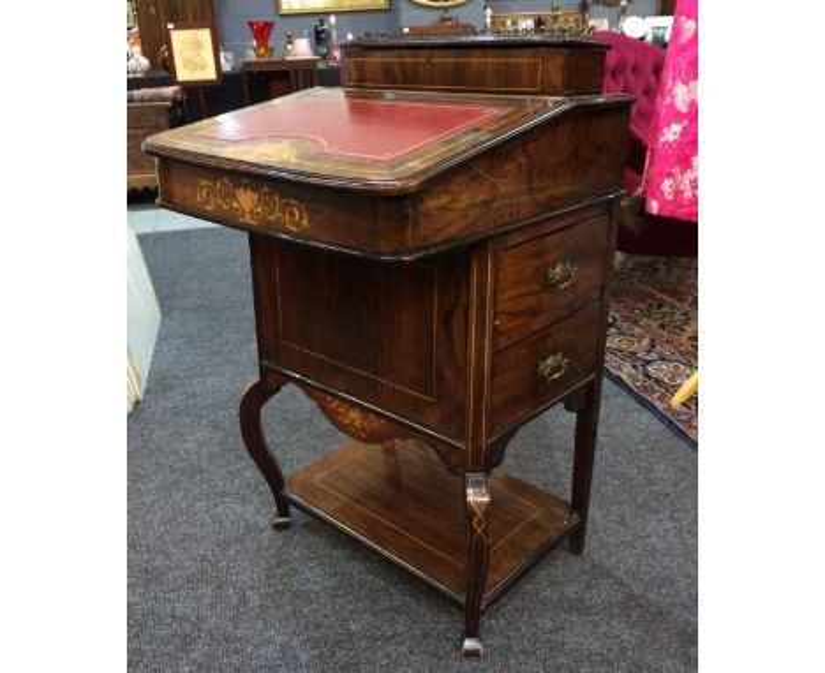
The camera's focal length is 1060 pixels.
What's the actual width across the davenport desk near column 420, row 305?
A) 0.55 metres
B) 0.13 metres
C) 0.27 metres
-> A)
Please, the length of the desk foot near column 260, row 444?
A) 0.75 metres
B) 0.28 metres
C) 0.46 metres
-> B)
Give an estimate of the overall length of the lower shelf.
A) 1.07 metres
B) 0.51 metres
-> B)
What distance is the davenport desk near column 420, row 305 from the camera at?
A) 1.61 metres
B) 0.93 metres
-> A)
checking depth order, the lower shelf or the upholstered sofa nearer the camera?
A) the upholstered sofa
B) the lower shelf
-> B)
